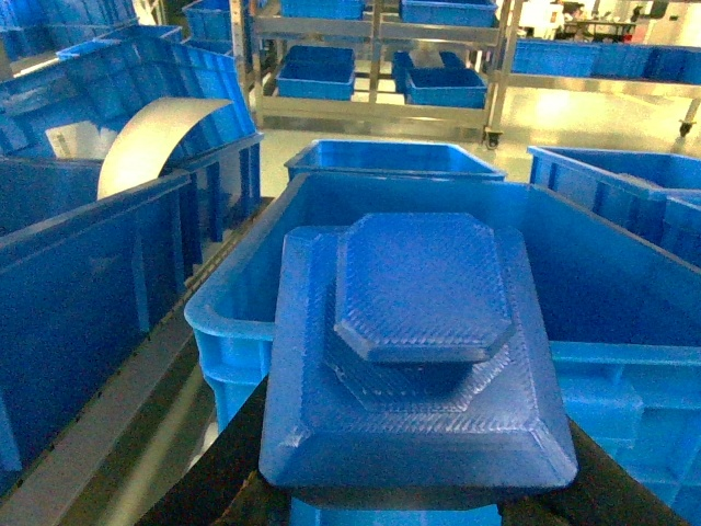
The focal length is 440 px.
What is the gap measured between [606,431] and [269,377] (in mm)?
187

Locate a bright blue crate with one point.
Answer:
(236, 318)

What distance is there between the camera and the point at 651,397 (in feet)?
0.66

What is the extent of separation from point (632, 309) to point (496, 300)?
36.2 cm

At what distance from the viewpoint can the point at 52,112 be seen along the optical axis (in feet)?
1.87

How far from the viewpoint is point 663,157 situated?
3.258ft

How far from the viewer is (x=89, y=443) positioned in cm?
32.0

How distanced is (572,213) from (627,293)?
12.8 centimetres

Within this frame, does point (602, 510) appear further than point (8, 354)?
No

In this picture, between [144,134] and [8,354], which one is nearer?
[8,354]

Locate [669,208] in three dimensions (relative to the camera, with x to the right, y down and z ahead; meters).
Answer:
(0.383, -0.082, 0.544)

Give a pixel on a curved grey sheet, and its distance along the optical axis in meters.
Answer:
(154, 136), 0.514 meters

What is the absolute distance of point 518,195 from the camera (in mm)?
584

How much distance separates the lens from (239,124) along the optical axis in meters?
0.85

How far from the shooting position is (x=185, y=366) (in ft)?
1.41

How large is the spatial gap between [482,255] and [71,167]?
61.3 centimetres

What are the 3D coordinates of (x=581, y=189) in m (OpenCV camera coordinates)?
(0.381, -0.148, 0.762)

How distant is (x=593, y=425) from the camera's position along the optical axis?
0.19 m

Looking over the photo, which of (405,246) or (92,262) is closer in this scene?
(405,246)
